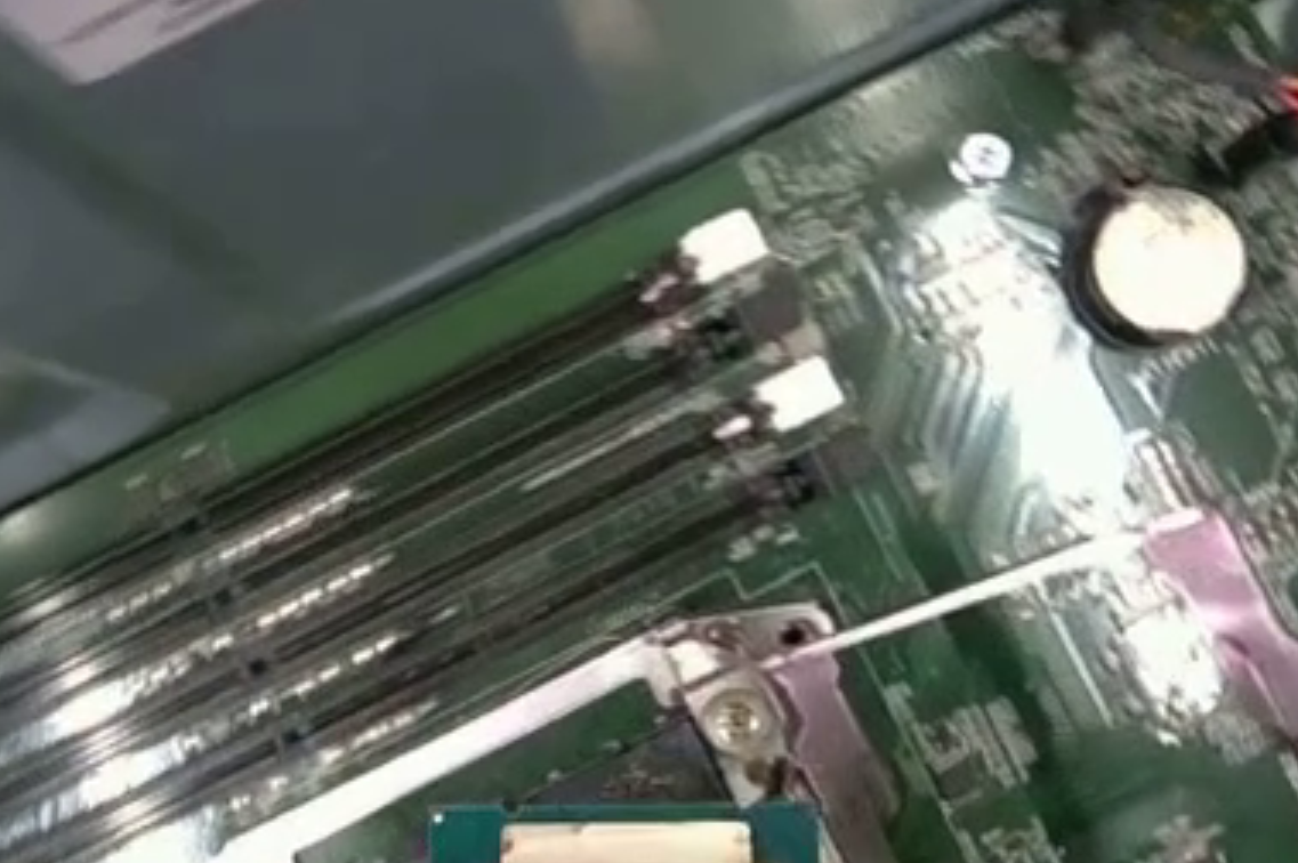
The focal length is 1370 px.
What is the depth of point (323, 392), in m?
0.184
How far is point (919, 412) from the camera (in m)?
0.183
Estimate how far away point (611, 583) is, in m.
0.180
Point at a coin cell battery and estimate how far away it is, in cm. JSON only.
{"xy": [1166, 265], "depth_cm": 17.8}
